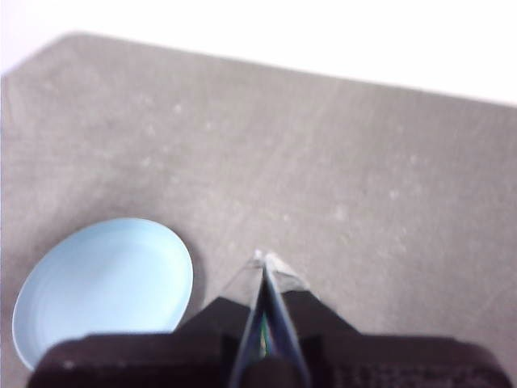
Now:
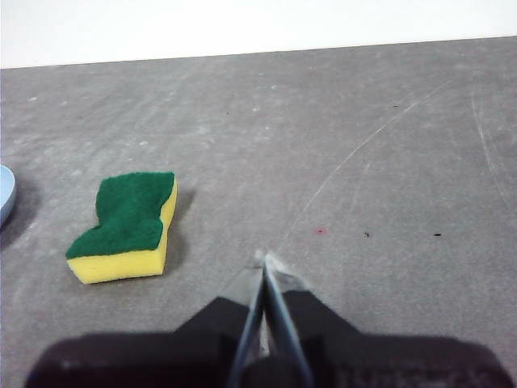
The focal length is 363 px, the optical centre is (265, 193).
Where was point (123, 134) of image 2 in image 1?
[267, 198]
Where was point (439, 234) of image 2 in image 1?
out of view
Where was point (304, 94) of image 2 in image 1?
[445, 184]
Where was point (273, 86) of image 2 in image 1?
[413, 158]
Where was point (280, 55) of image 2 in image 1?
[423, 98]
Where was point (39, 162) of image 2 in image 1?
[198, 220]
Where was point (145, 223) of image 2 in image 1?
hidden
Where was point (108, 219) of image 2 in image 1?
hidden
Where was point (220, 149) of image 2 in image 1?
[359, 251]
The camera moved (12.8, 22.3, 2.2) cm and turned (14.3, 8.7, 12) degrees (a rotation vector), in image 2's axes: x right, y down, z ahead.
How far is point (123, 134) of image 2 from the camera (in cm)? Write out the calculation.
Same point in image 1: (267, 198)
Lens distortion: small
Corrected for the turn = (267, 198) rotated by (-14.3, -8.7, -12) degrees = (222, 296)
Disparity in y = 296 - 134 = 162 px
Pixels from centre = 296 - 193 = 103 px
Depth = (focal length × move down - pixels from centre × move ahead) / disparity = (363 × 22.3 - 103 × 2.2) / 162 = (8094.9 - 226.6) / 162 = 7868.3 / 162 = 48.6 cm
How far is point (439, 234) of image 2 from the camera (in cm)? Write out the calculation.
Same point in image 1: out of view, so can't triangulate
Estimated depth ≈ 28.5 cm
